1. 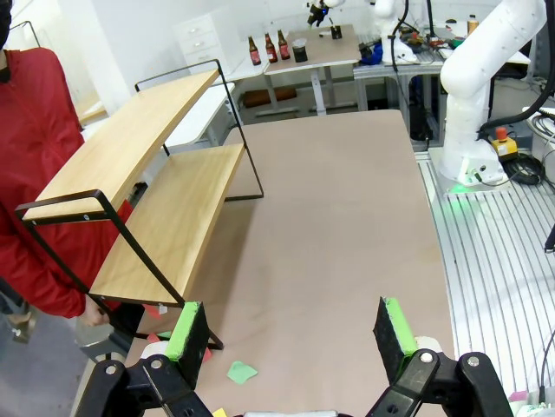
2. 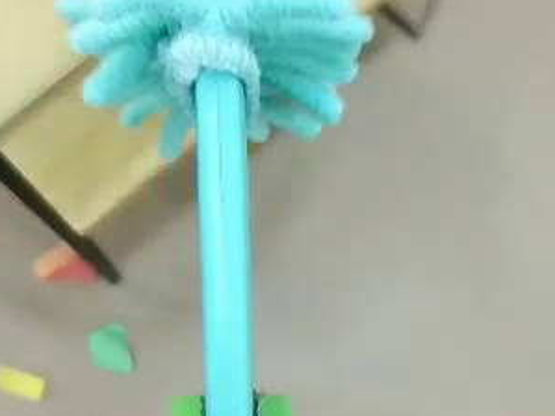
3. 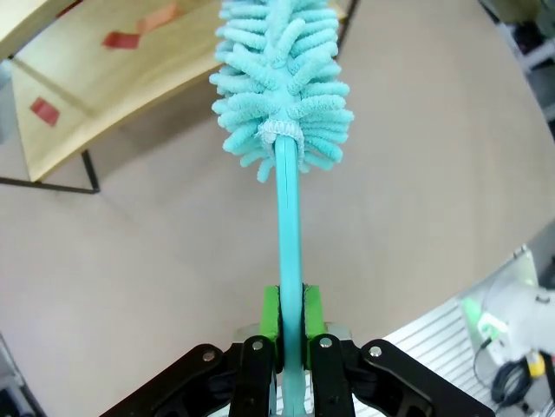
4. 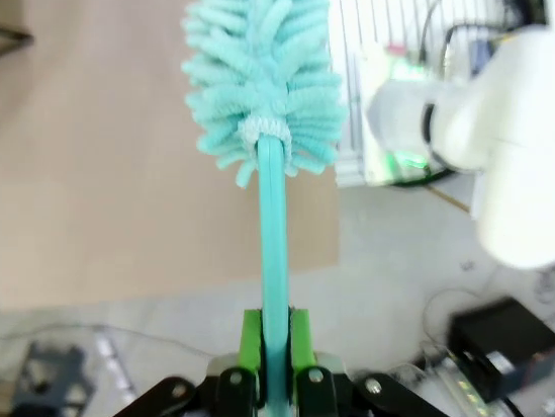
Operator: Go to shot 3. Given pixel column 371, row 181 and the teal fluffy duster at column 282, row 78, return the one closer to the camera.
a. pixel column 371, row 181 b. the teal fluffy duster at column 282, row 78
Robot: b.
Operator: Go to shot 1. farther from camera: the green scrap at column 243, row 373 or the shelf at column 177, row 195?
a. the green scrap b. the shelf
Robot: b.
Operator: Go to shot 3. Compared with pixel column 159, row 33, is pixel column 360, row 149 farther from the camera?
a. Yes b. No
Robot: a.
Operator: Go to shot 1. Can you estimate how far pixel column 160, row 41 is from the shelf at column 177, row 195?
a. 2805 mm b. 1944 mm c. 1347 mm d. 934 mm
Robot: b.
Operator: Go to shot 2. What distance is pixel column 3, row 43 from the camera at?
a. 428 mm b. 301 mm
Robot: b.
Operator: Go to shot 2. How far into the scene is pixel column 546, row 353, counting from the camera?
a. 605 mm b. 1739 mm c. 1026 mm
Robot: a.
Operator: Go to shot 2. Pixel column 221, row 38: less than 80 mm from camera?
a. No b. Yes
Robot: a.
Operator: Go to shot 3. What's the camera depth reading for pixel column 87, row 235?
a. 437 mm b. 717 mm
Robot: a.
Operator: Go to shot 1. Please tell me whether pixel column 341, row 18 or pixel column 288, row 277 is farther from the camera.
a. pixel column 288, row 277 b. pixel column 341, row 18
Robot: b.
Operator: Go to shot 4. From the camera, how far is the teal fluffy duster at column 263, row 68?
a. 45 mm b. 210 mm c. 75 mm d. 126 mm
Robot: d.
